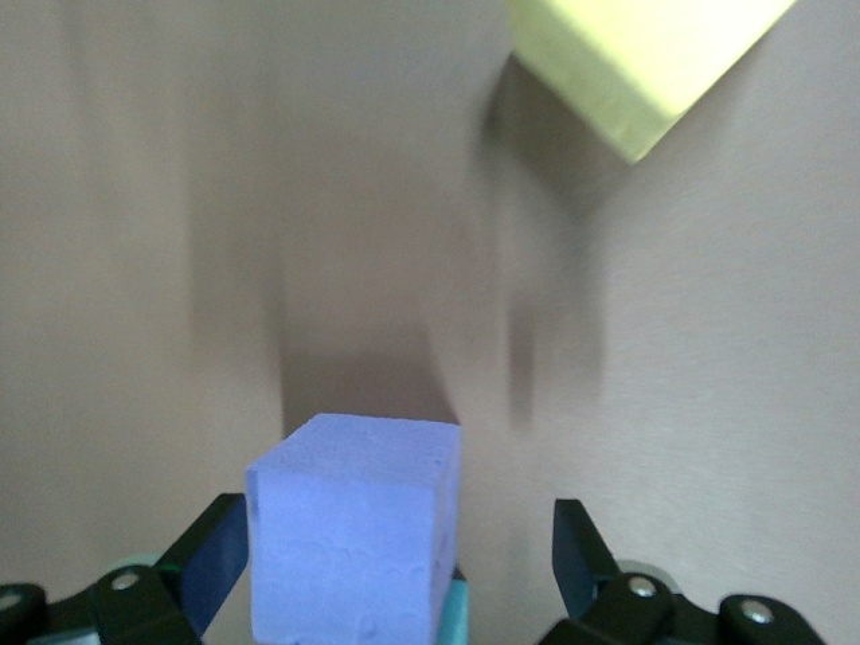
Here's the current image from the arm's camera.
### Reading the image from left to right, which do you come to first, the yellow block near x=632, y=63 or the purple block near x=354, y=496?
the purple block

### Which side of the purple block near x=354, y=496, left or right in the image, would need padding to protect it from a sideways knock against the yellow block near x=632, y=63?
right

